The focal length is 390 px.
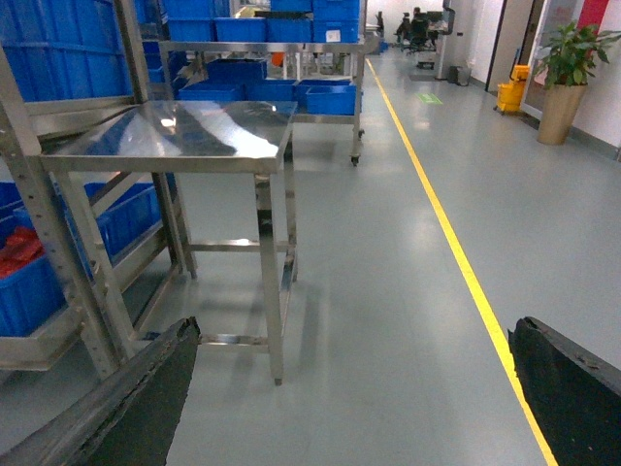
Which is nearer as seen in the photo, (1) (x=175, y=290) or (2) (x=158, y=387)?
(2) (x=158, y=387)

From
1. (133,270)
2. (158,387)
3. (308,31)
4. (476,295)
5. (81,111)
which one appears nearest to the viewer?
(158,387)

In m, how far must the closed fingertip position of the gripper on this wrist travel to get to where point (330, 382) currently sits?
1.27

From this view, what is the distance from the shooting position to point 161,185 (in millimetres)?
1521

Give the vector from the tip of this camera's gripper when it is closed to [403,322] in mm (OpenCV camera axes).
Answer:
(334, 299, 1448)

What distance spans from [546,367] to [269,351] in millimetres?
1153

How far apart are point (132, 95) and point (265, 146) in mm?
777

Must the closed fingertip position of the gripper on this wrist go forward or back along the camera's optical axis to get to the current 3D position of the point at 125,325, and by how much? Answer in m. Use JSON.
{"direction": "forward", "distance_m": 1.073}

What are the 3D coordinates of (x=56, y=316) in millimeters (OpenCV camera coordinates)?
(-700, 202, 1046)

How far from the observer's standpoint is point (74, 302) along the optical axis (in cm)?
105.6

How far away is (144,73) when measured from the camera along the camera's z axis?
1352 mm

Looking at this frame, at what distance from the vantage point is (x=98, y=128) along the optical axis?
3.524 feet

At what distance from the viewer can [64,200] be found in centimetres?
94.8

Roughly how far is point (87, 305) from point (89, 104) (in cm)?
58.7

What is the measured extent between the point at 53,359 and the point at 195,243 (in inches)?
29.71

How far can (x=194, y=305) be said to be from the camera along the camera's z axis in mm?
1633

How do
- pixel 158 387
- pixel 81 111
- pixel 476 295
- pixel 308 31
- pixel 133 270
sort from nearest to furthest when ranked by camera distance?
pixel 158 387 → pixel 81 111 → pixel 133 270 → pixel 476 295 → pixel 308 31

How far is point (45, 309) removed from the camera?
1.05m

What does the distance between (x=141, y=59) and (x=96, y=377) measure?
3.582 feet

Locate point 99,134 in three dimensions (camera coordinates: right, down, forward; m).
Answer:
(-0.570, -0.283, 1.017)

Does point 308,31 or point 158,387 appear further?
point 308,31

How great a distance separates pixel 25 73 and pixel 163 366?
1370mm

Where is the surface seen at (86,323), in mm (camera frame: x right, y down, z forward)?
(-651, 231, 1099)

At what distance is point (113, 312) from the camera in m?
1.13

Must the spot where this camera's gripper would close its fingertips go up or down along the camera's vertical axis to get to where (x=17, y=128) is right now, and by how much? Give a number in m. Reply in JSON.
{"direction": "up", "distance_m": 0.261}

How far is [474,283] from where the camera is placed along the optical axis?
1.78 m

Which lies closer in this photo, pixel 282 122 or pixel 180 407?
pixel 180 407
